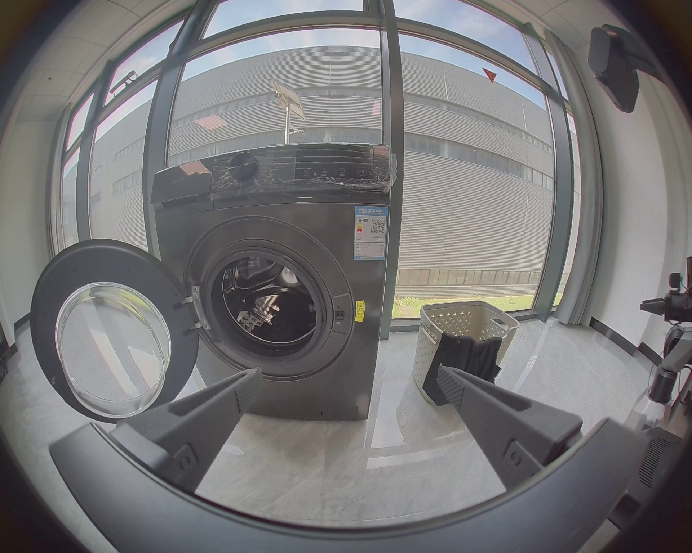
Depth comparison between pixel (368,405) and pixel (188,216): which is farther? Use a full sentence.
Between pixel (368,405) and pixel (188,216), the greater distance from the camera belongs to pixel (368,405).
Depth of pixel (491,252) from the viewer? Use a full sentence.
Pixel (491,252) has a depth from the camera of 108.3 cm.
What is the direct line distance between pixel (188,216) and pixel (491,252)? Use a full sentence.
The actual distance between pixel (188,216) and pixel (491,252) is close to 155.4 cm.
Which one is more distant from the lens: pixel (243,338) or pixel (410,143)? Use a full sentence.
Checking pixel (243,338) against pixel (410,143), the farther from the camera turns out to be pixel (410,143).
